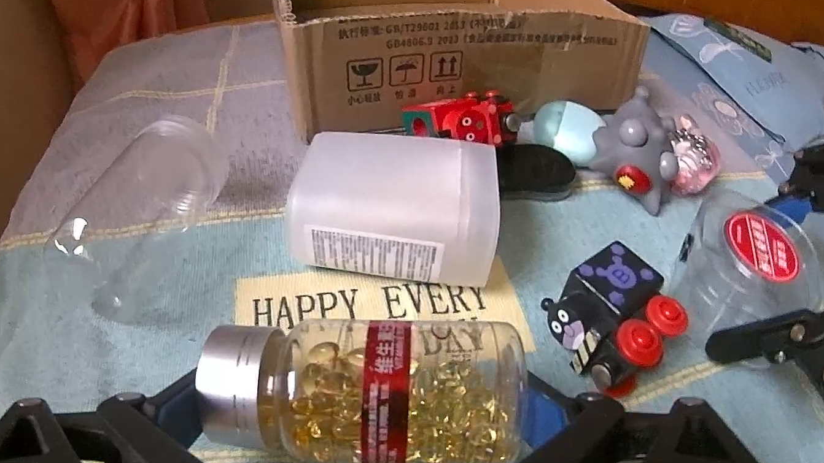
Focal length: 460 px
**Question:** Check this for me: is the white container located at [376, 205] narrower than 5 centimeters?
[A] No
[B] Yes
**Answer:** [A]

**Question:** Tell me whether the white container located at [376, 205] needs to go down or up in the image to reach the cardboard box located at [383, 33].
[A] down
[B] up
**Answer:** [B]

